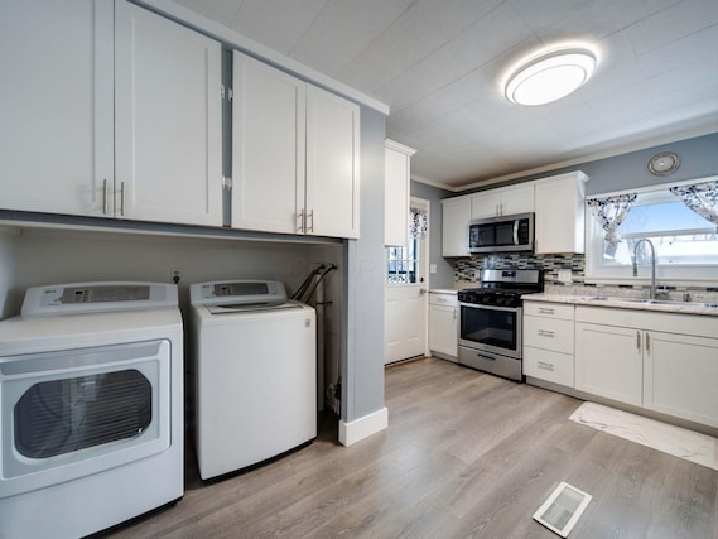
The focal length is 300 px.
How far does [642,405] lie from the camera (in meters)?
2.25

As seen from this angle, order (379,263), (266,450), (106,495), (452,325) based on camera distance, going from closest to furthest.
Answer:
(106,495) < (266,450) < (379,263) < (452,325)

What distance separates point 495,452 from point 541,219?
2479 mm

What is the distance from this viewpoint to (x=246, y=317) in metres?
1.66

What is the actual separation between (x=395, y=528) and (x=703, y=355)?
2.41 m

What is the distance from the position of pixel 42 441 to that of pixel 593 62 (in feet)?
10.6

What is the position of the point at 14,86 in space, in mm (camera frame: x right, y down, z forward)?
(-1216, -647, 1082)

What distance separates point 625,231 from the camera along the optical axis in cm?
293

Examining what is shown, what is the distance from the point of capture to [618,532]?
4.24 ft

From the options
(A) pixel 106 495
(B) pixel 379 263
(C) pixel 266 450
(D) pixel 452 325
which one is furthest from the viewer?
(D) pixel 452 325

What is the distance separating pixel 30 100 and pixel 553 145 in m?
3.63

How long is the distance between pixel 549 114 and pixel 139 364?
10.2 ft

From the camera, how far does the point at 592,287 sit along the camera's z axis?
3051 millimetres

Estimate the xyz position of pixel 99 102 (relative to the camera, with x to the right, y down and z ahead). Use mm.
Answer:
(-1034, -664, 1209)

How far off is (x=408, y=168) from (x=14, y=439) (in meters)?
2.66

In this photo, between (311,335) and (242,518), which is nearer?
(242,518)

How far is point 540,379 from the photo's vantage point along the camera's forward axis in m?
2.86

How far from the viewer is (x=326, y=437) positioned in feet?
6.74

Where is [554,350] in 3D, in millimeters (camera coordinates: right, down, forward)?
(1859, 766, 2747)

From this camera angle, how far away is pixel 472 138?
8.98ft

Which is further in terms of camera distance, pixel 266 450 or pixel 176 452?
pixel 266 450

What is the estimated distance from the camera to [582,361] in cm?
258
